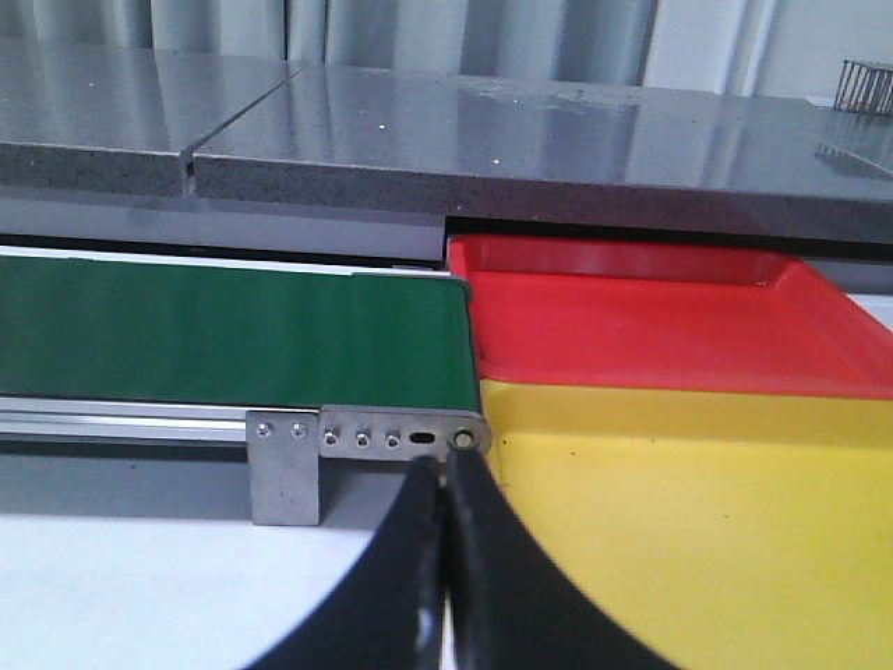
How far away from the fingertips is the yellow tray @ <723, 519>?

The gap between the jaw tips and the yellow tray @ <723, 519> is about 0.298 metres.

